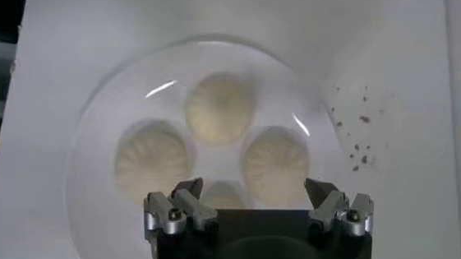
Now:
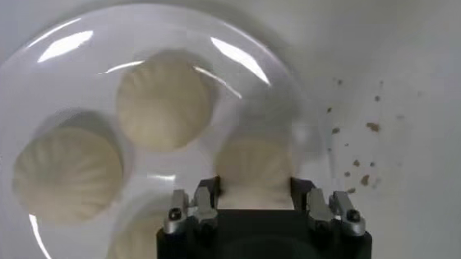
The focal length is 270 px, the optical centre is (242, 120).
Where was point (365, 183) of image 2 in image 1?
[364, 162]
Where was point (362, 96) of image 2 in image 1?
[354, 98]
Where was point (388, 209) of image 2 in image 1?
[383, 180]
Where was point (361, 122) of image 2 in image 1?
[356, 116]
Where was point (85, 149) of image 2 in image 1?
[169, 143]
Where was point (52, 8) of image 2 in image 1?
[129, 46]
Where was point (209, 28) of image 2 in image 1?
[248, 55]
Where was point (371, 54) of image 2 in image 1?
[356, 68]
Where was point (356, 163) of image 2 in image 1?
[356, 147]
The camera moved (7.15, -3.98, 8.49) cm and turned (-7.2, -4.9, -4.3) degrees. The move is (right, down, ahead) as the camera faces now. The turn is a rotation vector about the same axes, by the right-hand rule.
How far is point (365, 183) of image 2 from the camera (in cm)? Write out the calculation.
In image 1: (364, 162)
Lens distortion: small
With the camera's turn undone = (364, 162) rotated by (7.2, 4.9, 4.3) degrees = (389, 139)
Disparity in y = 139 - 183 = -44 px
Pixels from centre = 139 - 120 = 19 px
Depth = (focal length · move down - pixels from centre · move ahead) / disparity = (270 · (-3.98) - 19 · 8.49) / (-44) = (-1074.6 - 161.31) / (-44) = -1235.91 / (-44) = 28.1 cm
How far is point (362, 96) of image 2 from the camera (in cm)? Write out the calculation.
In image 1: (354, 98)
Lens distortion: small
With the camera's turn undone = (354, 98) rotated by (7.2, 4.9, 4.3) degrees = (387, 72)
Disparity in x = 387 - 362 = 25 px
Pixels from centre = 387 - 242 = 145 px
Depth = (focal length · move right - pixels from centre · move ahead) / disparity = (270 · 7.15 - 145 · 8.49) / 25 = (1930.5 - 1231.05) / 25 = 699.45 / 25 = 28.0 cm
